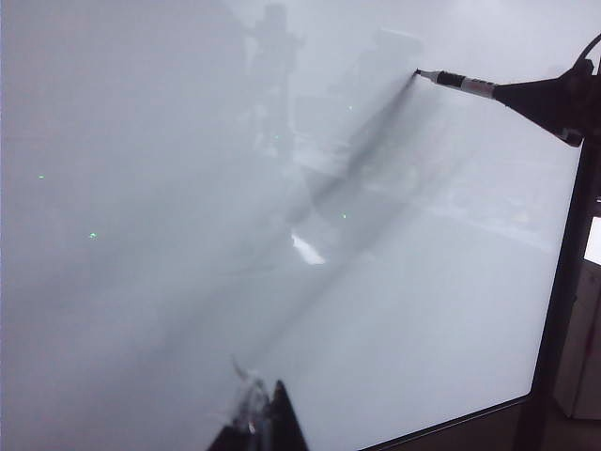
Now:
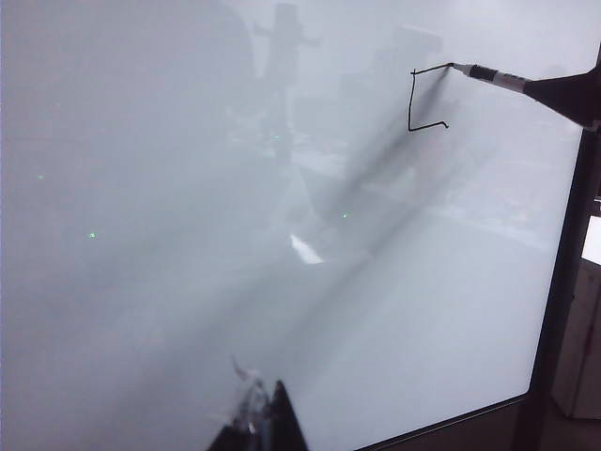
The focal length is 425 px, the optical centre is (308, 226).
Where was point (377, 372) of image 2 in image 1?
[378, 372]
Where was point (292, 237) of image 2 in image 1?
[293, 236]
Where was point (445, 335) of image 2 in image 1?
[446, 336]
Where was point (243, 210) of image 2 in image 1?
[243, 210]
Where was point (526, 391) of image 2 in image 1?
[527, 392]
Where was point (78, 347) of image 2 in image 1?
[78, 346]
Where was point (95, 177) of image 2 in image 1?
[94, 176]
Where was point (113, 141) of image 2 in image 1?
[112, 140]
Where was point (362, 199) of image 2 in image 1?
[363, 199]
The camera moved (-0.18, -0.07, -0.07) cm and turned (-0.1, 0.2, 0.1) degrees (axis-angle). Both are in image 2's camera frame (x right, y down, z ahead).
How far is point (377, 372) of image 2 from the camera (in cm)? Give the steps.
Match in image 1: (378, 372)
Lens distortion: small
Without the rotation = (378, 372) rotated by (0.1, -0.2, -0.1) degrees = (377, 371)
Parallax in y = 371 − 372 = -1 px, too small to triangulate
Depth ≈ 57.5 cm
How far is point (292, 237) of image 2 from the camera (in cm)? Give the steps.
Match in image 1: (293, 236)
Lens distortion: small
Without the rotation = (293, 236) rotated by (0.1, -0.2, -0.1) degrees = (292, 235)
Parallax in y = 235 − 237 = -2 px, too small to triangulate
Depth ≈ 45.8 cm
